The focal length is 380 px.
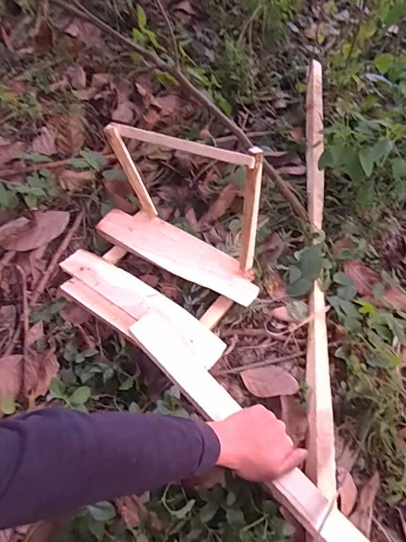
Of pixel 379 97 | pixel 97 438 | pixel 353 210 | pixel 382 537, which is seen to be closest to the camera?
pixel 97 438

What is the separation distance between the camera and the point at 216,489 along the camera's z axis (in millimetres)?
553

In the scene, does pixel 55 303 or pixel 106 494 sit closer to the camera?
pixel 106 494

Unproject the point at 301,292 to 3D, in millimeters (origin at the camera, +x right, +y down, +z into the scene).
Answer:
(191, 41, 749)

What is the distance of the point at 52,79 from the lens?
913mm

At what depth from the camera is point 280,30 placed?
4.314ft

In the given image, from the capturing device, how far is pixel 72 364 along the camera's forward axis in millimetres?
660

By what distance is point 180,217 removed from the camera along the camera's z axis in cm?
86.2

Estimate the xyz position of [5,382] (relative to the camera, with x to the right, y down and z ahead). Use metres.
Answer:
(-0.318, 0.180, 0.620)

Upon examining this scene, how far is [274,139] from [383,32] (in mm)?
374

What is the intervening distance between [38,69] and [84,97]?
6.84 inches

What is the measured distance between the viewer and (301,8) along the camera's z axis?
1.412 m

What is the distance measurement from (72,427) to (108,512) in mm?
260

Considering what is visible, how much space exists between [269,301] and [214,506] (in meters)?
0.348

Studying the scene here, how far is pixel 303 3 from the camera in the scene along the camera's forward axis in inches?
56.47

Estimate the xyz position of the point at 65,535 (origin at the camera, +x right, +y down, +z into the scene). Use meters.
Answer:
(-0.191, 0.366, 0.533)

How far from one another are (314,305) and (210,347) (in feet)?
0.706

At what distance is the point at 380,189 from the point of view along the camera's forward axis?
0.869m

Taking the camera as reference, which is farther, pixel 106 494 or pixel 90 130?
pixel 90 130

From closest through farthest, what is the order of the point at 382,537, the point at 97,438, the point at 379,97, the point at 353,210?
1. the point at 97,438
2. the point at 382,537
3. the point at 353,210
4. the point at 379,97

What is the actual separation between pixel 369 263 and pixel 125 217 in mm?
524

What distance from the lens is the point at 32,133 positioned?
0.911m
